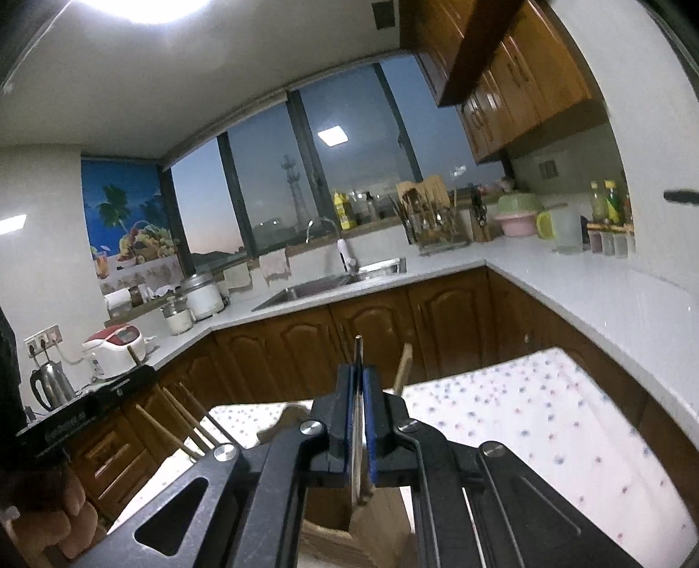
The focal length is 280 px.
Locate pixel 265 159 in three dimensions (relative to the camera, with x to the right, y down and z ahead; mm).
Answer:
(-627, -943, 1882)

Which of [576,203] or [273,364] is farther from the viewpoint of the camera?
[273,364]

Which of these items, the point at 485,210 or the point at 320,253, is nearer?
the point at 485,210

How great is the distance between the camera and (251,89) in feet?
5.102

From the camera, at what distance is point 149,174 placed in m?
1.818

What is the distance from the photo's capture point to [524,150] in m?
1.151

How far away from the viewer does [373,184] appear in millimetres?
1783

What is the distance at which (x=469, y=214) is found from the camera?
1.457 m

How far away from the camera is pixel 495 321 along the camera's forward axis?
3.614ft

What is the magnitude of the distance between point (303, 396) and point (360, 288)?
26.75 inches

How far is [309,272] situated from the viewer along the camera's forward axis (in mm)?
1798

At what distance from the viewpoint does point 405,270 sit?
1.262 m

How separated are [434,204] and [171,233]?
2090mm

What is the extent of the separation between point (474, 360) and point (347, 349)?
1.971 feet

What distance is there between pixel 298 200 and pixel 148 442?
1.726m

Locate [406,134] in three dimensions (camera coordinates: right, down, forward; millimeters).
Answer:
(370, -1006, 1647)

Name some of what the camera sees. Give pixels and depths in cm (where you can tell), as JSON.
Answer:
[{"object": "holder", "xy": [380, 524], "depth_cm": 14.6}, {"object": "thin metal utensil handle", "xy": [358, 352]}, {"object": "wooden handle", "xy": [405, 365], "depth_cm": 15.1}]

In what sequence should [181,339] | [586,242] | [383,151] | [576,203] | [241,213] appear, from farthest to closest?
[241,213] > [383,151] > [181,339] > [576,203] > [586,242]
